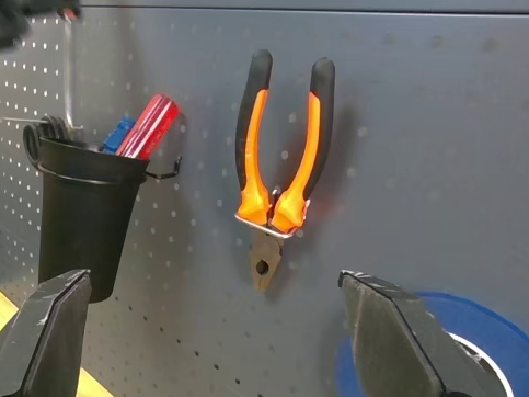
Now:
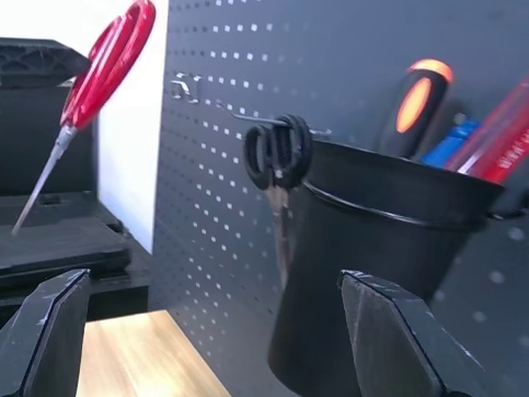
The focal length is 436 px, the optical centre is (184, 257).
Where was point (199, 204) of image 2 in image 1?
[6, 189]
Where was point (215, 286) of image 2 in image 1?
[29, 256]
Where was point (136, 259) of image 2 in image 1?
out of view
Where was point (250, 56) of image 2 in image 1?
[24, 66]
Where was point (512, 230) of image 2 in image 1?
[176, 185]
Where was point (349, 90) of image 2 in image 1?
[89, 97]
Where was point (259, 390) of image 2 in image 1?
hidden
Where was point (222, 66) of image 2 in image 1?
[5, 72]
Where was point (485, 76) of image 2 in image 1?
[150, 93]
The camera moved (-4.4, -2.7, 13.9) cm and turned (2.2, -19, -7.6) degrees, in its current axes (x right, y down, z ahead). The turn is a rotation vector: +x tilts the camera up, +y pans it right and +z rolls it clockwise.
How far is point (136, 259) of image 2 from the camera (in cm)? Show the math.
Match in image 1: out of view, so can't triangulate
Depth ≈ 105.9 cm
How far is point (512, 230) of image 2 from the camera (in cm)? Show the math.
Match in image 1: (176, 185)
Lens distortion: small
Corrected for the turn = (176, 185) rotated by (-2.2, 19, 7.6) degrees = (334, 208)
Disparity in x = 334 − 512 = -178 px
Pixels from centre = 334 − 184 = 150 px
Depth = (focal length × move right − pixels from centre × move ahead) / disparity = (436 × (-4.4) − 150 × 13.9) / (-178) = (-1918.4 − 2085) / (-178) = -4003.4 / (-178) = 22.5 cm
